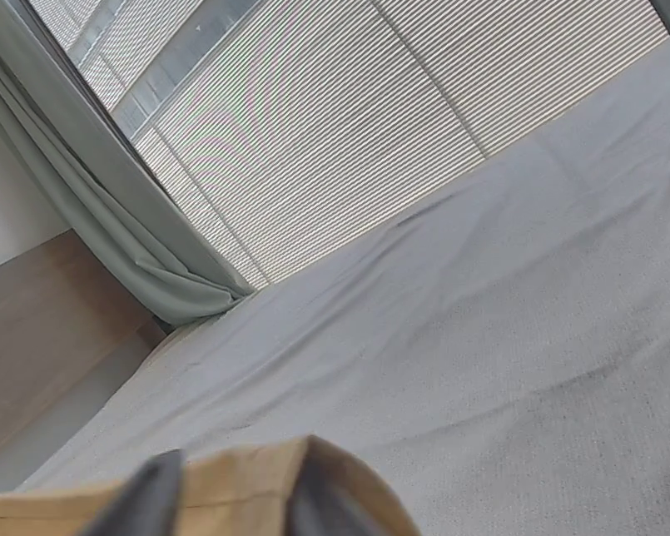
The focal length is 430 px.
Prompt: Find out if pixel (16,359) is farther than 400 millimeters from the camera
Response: Yes

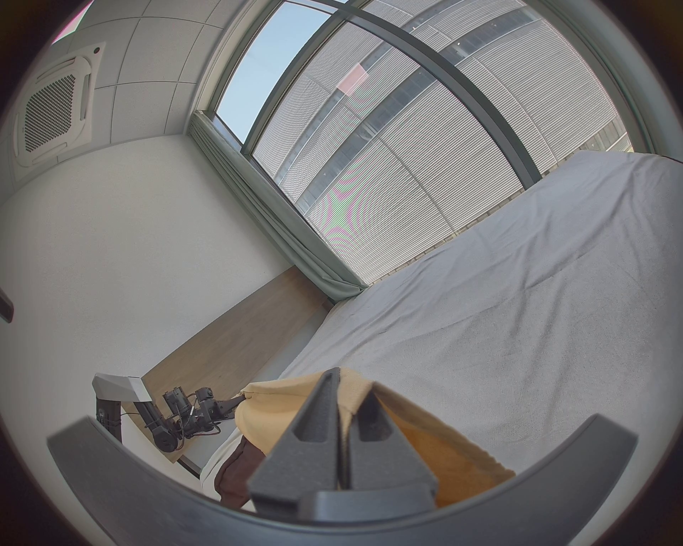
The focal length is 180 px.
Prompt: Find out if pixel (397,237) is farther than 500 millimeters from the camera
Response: Yes

